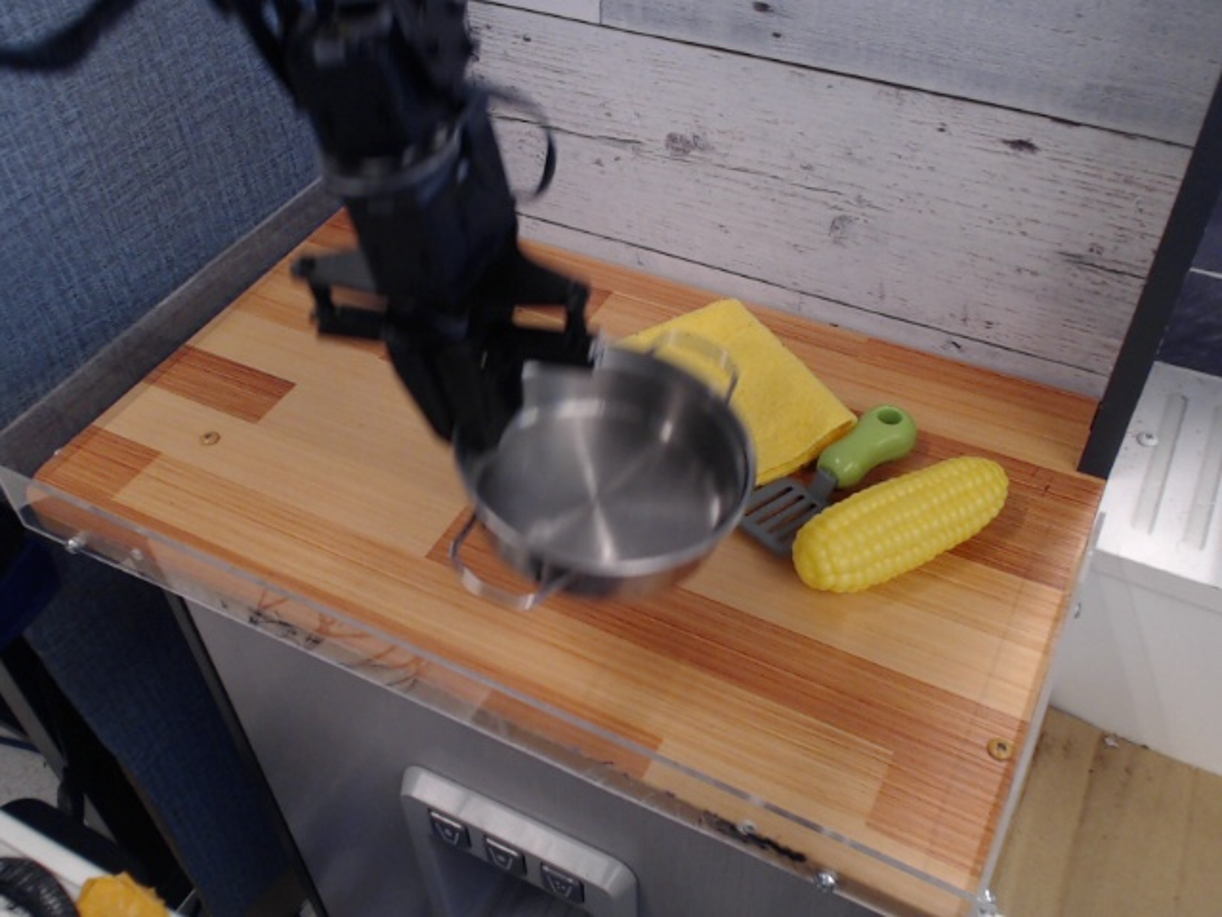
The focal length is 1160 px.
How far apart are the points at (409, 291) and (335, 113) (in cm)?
6.0
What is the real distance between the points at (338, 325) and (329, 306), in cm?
0.7
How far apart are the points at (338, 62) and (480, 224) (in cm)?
6.9
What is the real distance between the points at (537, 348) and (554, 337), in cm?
0.7
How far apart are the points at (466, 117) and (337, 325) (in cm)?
8.8
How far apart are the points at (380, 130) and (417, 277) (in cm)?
4.8
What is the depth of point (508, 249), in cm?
35.8
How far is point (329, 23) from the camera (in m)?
0.30
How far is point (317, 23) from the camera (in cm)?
30.7
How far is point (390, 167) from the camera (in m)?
0.32
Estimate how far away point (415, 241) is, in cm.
33.1
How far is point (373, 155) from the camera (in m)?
0.31
